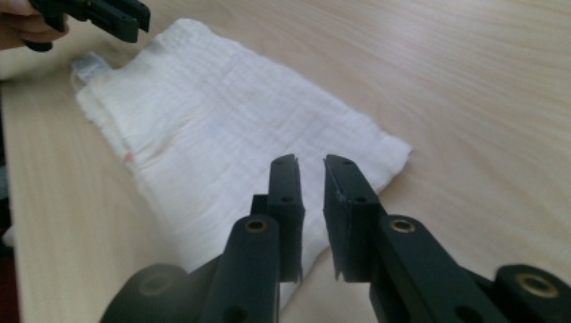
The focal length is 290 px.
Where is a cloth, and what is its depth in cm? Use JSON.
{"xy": [205, 111], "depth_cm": 23.6}
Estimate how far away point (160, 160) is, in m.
0.215
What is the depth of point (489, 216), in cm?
14.3
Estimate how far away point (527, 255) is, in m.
0.130
